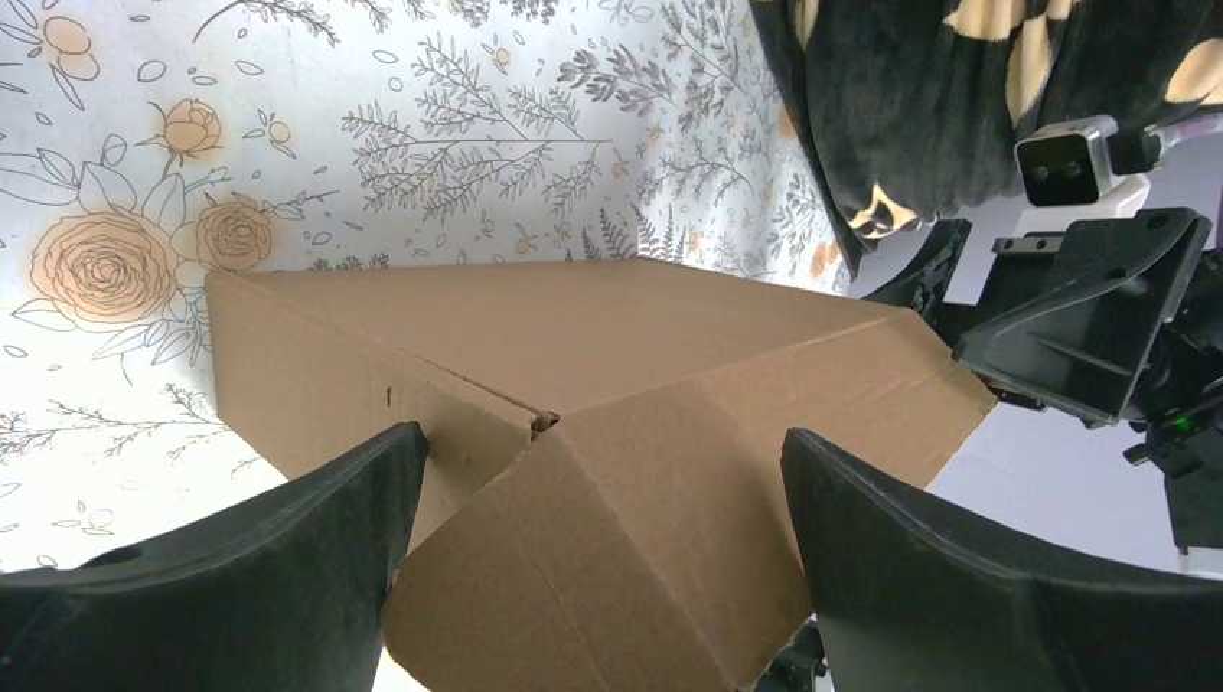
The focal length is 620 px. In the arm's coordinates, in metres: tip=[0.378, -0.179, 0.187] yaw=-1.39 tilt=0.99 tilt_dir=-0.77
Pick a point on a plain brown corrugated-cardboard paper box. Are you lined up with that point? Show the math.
Plain brown corrugated-cardboard paper box: pixel (605, 382)
Going straight down, the gripper lands at: (605, 430)
Offset right in the picture ~ 0.003 m
Offset up in the picture ~ 0.011 m
Picture right, in the arm's axes = (cos(yaw), sin(yaw)) = (cos(-1.39), sin(-1.39)) = (0.180, -0.984)
Picture up, in the arm's axes = (-sin(yaw), cos(yaw)) = (0.984, 0.180)
Move = offset right * picture right + offset up * picture up = 0.003 * (0.180, -0.984) + 0.011 * (0.984, 0.180) = (0.011, -0.001) m
Target = tip + move = (0.378, -0.179) + (0.011, -0.001) = (0.389, -0.180) m
Length of the move = sqrt(0.011**2 + (-0.001)**2) = 0.011 m
Lined up (within 0.02 m)? 0.011 < 0.02, so yes
